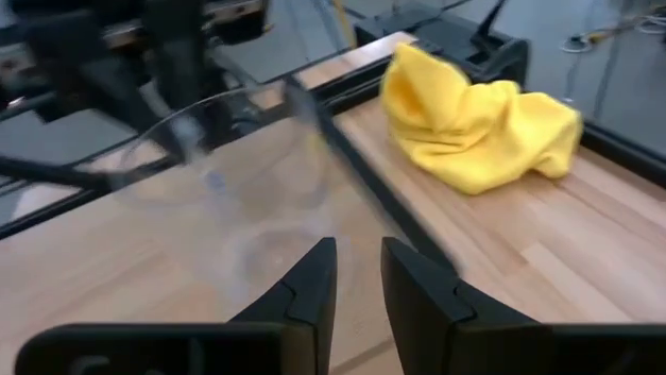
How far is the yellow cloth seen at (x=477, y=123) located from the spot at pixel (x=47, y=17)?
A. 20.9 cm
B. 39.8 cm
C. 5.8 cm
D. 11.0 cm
B.
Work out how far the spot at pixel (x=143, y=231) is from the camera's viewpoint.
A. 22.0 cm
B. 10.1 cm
A.
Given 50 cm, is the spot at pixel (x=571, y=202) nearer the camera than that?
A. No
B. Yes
B.
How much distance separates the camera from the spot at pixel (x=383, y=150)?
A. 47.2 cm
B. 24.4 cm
A.
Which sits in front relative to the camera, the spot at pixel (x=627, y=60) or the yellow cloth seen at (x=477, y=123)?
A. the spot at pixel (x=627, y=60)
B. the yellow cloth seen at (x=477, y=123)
B.
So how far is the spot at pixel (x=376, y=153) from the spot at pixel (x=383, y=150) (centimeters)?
1.2 cm
